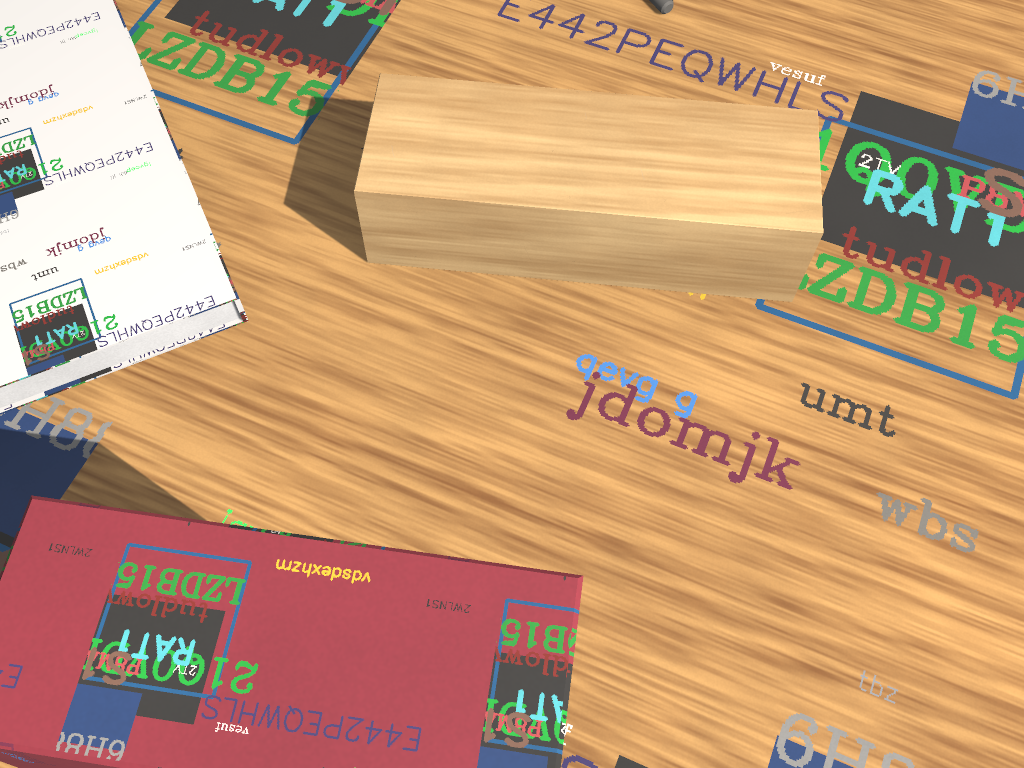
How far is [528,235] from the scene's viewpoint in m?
0.385

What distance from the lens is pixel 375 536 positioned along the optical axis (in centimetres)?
35.8

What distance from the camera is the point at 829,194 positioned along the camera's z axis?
1.412 feet

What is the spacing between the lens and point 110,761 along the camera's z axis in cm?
14.6

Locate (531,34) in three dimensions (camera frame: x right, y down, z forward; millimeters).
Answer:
(9, -158, 472)

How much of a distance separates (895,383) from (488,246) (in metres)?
0.161

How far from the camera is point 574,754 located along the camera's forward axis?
0.325 metres

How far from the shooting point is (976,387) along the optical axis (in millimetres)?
388

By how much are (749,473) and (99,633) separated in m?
0.261

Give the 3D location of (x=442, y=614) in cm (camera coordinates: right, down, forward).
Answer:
(-1.0, 3.4, 15.6)

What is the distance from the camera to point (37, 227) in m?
0.398

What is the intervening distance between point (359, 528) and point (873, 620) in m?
0.176

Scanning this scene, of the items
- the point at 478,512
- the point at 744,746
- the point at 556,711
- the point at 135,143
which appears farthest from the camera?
the point at 135,143

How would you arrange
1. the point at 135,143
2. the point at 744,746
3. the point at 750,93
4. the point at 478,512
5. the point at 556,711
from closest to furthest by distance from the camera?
1. the point at 556,711
2. the point at 744,746
3. the point at 478,512
4. the point at 135,143
5. the point at 750,93

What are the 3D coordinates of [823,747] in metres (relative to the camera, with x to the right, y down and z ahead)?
(0.098, 0.114, 0.327)

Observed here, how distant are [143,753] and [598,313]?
28.1cm

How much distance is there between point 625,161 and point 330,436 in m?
0.146

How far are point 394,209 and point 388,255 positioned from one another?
3.0 cm

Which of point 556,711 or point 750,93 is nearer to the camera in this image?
point 556,711

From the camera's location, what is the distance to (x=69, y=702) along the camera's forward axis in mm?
149

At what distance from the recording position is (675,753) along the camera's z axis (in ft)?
1.069

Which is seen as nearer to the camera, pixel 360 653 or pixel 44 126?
pixel 360 653

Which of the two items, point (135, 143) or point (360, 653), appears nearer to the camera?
point (360, 653)
